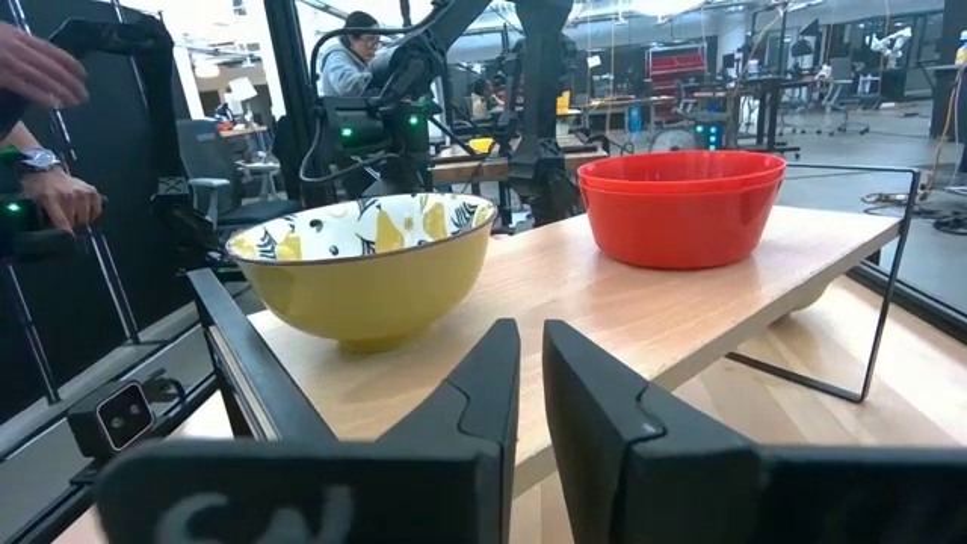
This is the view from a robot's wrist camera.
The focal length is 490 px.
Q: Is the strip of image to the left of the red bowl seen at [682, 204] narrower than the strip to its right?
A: no
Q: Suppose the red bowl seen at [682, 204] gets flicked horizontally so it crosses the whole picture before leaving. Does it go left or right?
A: left
